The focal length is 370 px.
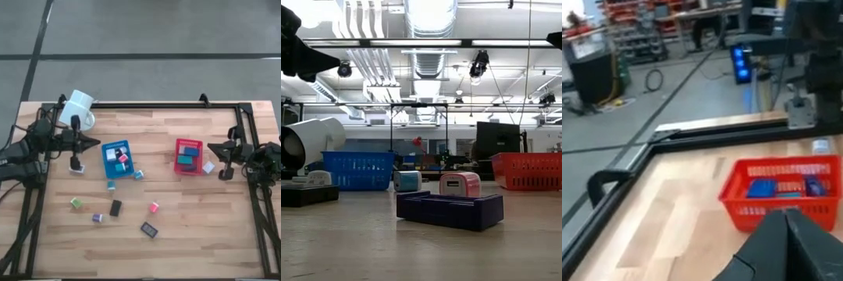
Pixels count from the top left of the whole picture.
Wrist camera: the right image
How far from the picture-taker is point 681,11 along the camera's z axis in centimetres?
527.6

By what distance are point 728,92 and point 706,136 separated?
3.171 meters

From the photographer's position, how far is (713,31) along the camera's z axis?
5.470 metres

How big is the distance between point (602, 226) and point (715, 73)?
4322 millimetres

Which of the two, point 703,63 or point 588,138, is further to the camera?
point 703,63

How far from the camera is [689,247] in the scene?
468mm

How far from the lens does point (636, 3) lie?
202.51 inches

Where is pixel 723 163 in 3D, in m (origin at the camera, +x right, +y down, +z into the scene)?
(0.039, 0.042, 0.666)

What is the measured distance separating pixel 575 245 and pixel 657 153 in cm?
29.6

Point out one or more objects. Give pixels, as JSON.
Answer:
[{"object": "red tray", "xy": [781, 191]}]

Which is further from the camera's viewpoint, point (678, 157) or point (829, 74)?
point (678, 157)

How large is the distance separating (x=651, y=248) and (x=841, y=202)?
26.0 centimetres

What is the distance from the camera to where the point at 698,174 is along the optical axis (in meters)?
0.648

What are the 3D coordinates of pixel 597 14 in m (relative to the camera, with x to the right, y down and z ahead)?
(-1.349, -1.655, 5.139)

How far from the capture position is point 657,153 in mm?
763

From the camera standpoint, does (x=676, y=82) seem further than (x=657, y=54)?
No

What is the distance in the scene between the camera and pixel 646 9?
517.7 cm

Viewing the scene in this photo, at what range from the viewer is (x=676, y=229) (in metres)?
0.509
